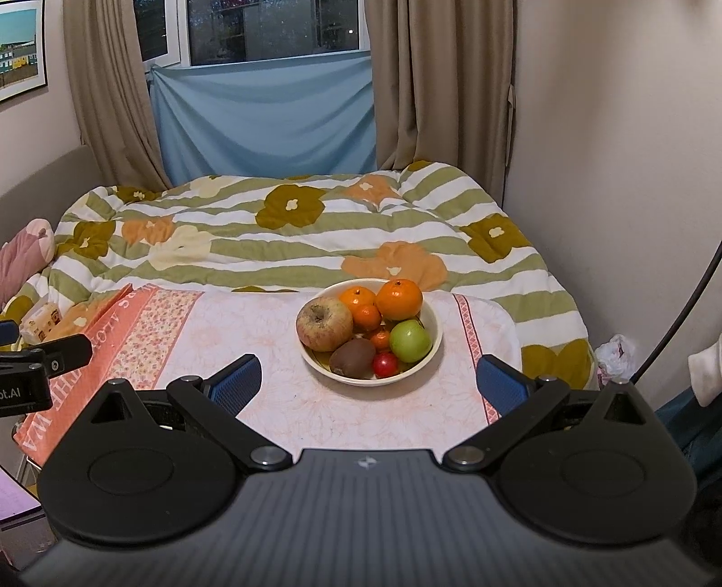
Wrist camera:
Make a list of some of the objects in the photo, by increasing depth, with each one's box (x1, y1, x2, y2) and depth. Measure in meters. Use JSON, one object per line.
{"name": "green apple", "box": [389, 319, 432, 363], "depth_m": 0.399}
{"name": "small red fruit", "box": [373, 352, 399, 378], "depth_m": 0.406}
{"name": "orange tangerine", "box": [375, 279, 423, 321], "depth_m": 0.417}
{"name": "orange tangerine", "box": [339, 286, 376, 313], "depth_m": 0.469}
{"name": "white bowl", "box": [299, 279, 442, 387], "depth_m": 0.472}
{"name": "white plastic bag", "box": [595, 334, 637, 386], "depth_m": 0.718}
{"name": "striped floral blanket", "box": [3, 162, 595, 387], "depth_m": 1.017}
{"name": "beige curtain", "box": [365, 0, 514, 201], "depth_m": 1.146}
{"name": "blue cloth", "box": [151, 51, 377, 185], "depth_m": 1.485}

